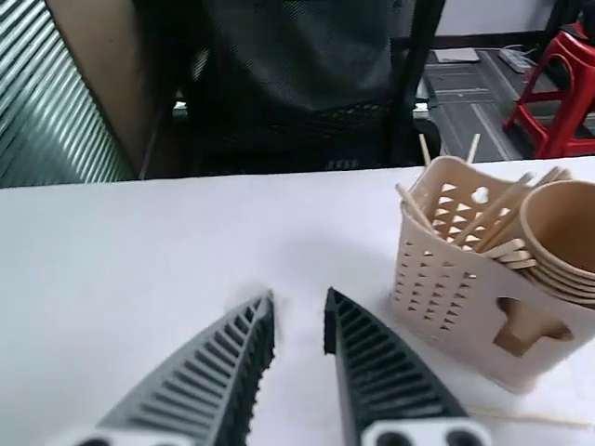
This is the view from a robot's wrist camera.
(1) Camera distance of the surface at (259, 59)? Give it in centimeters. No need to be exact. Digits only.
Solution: 68
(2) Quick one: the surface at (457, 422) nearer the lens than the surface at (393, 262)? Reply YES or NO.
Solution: YES.
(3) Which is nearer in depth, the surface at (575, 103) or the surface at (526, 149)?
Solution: surface at (575, 103)
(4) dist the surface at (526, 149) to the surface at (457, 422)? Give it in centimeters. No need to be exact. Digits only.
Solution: 166
